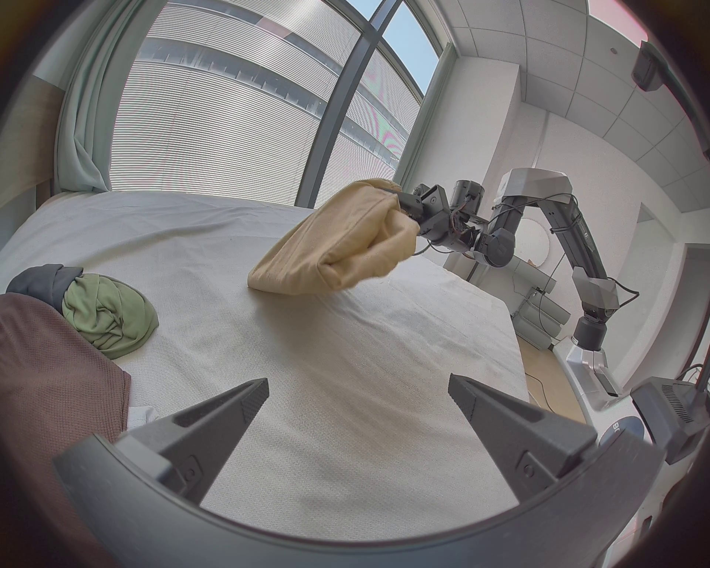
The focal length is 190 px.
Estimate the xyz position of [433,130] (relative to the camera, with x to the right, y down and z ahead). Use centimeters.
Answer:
(85.8, -168.7, 165.5)

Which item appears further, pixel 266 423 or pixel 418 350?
pixel 418 350

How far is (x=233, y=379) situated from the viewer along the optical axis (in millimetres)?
163

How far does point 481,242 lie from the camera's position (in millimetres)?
294

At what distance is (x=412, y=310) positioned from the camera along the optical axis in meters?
0.441

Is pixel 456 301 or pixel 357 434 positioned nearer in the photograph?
pixel 357 434

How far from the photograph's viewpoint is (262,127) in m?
0.897

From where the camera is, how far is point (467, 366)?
0.316 meters

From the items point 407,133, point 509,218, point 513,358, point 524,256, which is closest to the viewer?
point 509,218

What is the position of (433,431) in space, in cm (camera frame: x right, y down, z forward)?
(9.4, 17.5, 18.3)

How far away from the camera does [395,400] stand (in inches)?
8.44

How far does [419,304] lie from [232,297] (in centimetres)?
41.6

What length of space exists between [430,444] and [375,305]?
10.83 inches

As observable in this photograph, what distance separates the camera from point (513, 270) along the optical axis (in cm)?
203.9

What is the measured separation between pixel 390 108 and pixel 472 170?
101.0 centimetres

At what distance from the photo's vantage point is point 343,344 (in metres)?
0.273

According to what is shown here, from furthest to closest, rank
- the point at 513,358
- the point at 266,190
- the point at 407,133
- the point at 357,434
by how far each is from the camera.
the point at 407,133
the point at 266,190
the point at 513,358
the point at 357,434

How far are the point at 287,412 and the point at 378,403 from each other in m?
0.104

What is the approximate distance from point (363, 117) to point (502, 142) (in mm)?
1600

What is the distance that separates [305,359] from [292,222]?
70.5 centimetres

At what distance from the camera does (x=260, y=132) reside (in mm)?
907

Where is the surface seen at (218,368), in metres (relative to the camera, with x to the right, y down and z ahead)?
(-0.142, 0.088, 0.165)

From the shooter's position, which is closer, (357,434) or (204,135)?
(357,434)
